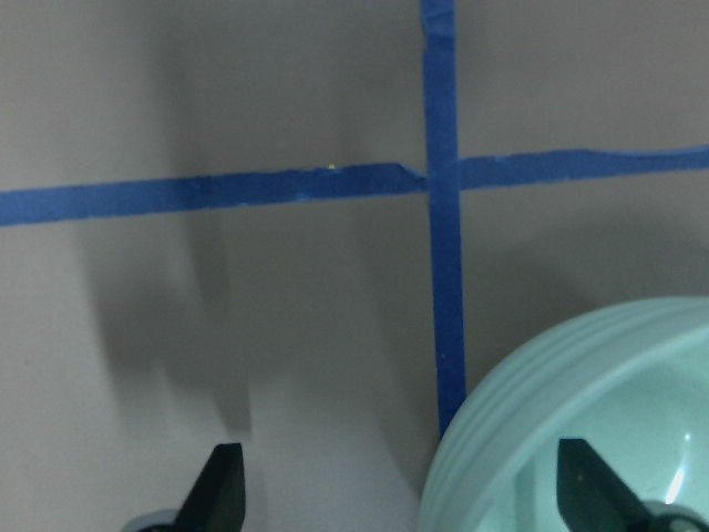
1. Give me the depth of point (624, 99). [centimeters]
~16.1 centimeters
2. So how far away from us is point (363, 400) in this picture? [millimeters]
~171 millimeters
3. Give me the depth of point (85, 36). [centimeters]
~13.8 centimeters
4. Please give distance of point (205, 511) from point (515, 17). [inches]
~6.1 inches
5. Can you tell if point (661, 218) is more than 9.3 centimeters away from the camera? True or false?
true
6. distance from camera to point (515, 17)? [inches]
~6.0 inches
